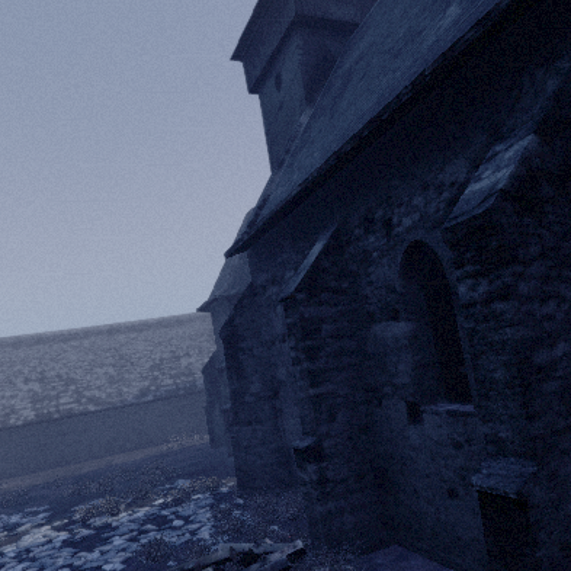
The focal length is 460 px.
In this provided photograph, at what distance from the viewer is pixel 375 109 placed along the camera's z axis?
8579mm

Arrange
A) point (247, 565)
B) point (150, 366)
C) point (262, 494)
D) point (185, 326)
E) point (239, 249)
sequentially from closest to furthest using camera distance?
1. point (247, 565)
2. point (262, 494)
3. point (239, 249)
4. point (150, 366)
5. point (185, 326)

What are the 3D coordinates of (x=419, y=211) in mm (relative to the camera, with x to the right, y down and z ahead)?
(2004, -1056, 7551)

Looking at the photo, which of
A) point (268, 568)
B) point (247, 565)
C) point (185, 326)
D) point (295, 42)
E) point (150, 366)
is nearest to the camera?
point (268, 568)

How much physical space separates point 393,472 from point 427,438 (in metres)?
1.34

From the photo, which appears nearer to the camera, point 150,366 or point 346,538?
point 346,538

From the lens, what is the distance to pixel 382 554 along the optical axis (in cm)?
812

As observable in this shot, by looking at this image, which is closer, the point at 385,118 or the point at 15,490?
the point at 385,118

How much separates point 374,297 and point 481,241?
11.5 ft

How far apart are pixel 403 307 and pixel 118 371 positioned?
1075 inches

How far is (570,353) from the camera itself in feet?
16.8

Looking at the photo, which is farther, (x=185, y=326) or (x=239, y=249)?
(x=185, y=326)

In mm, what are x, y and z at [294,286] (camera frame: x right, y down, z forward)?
(138, 89, 8971)

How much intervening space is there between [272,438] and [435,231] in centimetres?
790

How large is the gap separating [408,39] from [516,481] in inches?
301

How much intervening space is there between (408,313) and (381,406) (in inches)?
75.0

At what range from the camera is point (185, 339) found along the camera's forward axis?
3529 centimetres

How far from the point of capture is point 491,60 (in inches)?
250

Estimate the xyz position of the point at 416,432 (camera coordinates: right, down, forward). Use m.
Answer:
(2.21, 2.53, 7.83)

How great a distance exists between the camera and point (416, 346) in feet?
26.0

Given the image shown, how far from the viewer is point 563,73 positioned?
5.58 m

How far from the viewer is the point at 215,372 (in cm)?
2342

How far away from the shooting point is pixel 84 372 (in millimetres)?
30312
